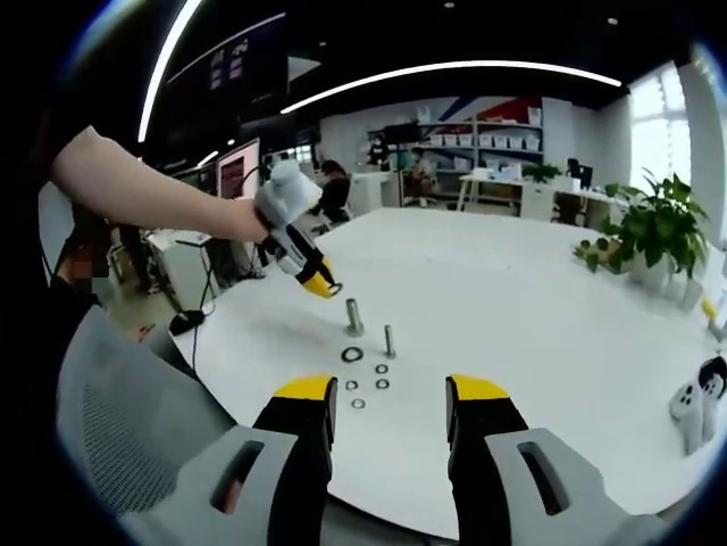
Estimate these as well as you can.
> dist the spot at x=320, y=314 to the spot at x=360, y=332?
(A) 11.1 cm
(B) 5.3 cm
A
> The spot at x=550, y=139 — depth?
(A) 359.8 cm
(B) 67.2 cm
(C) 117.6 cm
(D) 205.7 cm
A
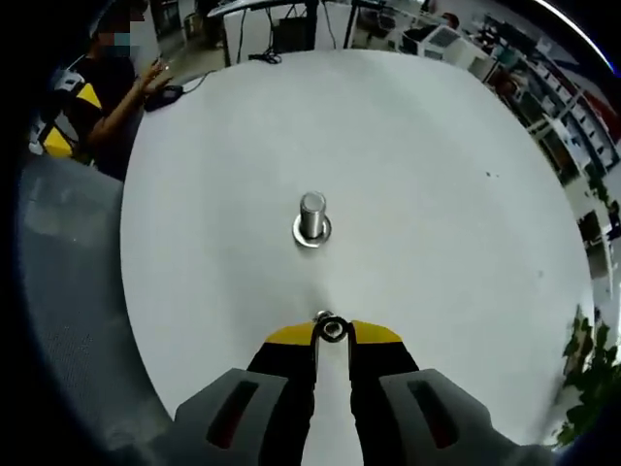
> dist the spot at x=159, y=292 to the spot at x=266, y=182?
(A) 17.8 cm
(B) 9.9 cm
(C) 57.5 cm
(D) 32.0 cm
A
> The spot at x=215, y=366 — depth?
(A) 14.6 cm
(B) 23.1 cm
A
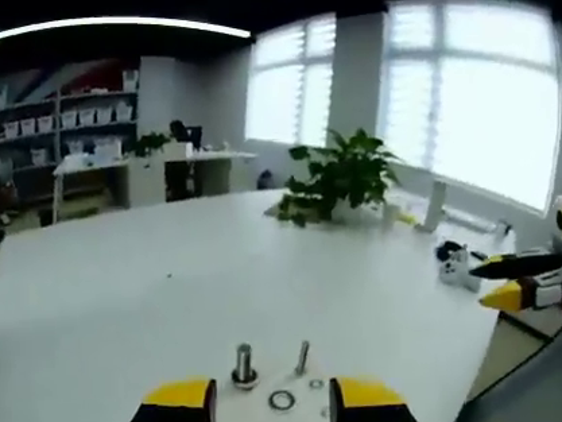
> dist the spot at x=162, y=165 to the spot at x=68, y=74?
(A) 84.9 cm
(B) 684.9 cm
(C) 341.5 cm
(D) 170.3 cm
C
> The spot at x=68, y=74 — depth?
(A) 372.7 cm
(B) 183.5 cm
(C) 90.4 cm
A
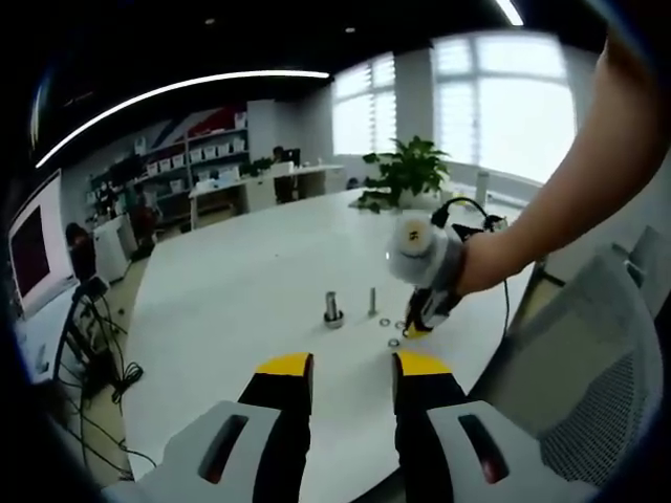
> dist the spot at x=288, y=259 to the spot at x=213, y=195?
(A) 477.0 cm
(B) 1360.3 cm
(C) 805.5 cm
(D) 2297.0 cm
A
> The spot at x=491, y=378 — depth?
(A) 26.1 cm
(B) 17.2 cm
A
